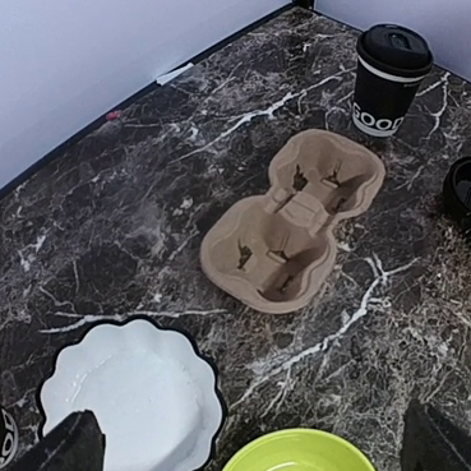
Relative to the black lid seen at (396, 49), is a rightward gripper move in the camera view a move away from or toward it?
toward
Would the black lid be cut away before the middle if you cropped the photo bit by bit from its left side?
no
